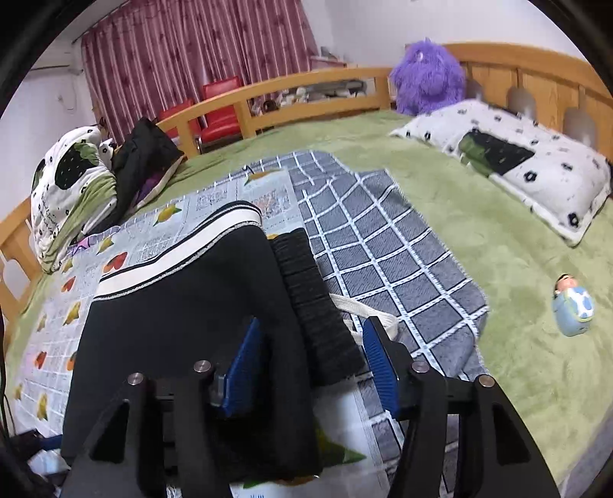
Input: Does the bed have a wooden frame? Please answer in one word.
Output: Yes
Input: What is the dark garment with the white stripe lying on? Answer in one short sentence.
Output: It is lying on a cloth printed with fruit, spread over the bed.
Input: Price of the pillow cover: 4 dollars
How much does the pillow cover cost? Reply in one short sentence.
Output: The pillow cover costs 4 dollars.
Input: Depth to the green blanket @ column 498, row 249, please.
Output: ~23.3 cm
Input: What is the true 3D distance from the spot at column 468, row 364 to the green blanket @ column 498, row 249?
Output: ~17.2 cm
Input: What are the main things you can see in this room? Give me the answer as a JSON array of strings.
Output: ["bed", "black garment", "checked cloth", "fruit-print cloth", "black-and-white pillow", "purple fluffy toy", "curtain", "red chairs"]
